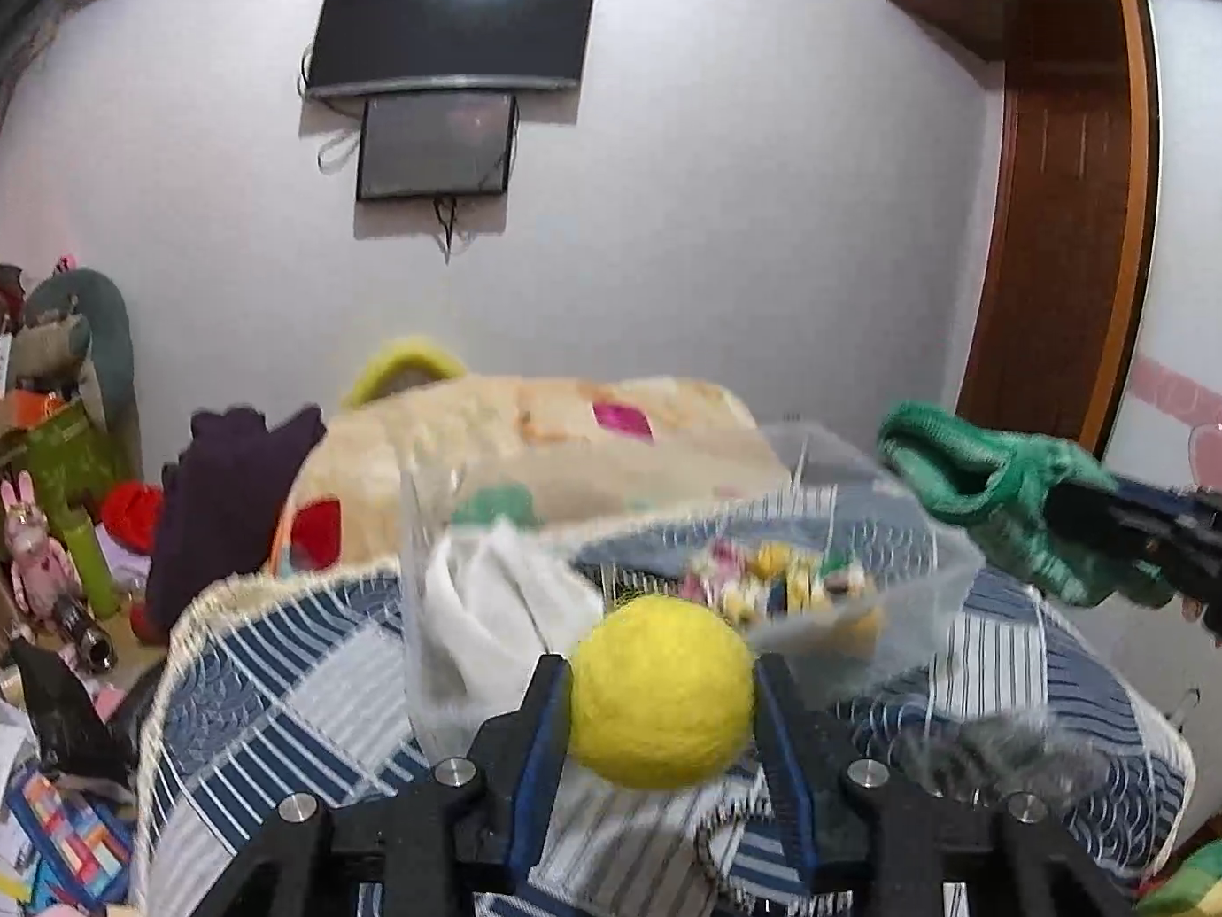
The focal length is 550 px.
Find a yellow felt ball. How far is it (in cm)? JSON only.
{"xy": [661, 702], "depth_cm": 10.9}
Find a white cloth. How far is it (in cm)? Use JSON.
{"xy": [503, 602], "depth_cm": 19.2}
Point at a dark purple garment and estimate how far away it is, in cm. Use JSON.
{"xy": [228, 485], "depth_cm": 52.0}
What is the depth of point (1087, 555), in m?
0.128
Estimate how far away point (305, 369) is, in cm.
121.7
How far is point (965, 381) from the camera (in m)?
2.080
